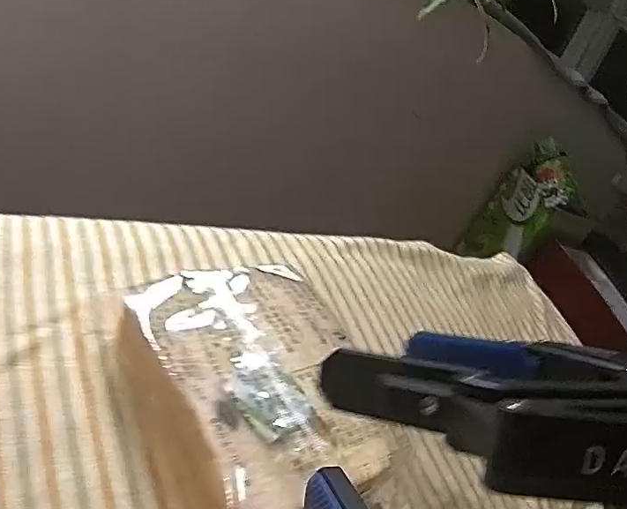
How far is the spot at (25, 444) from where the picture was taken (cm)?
15.7 centimeters
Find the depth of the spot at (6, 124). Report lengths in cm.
48.5 centimeters
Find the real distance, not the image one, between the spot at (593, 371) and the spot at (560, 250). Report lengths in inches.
30.2 inches
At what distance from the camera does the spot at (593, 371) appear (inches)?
6.9 inches
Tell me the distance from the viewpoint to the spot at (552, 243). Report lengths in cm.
88.2 centimeters
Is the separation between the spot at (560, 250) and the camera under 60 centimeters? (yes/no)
no
